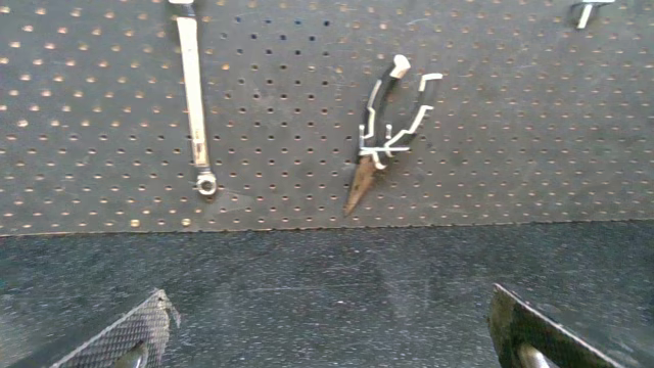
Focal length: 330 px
Input: Which way to the pliers located at column 384, row 141 from the tool tip, left or right?
Output: Right.
Input: Along the approach direction, how far is the pliers located at column 384, row 141 past the fingertips, in inches?
Output: 10.0 in.
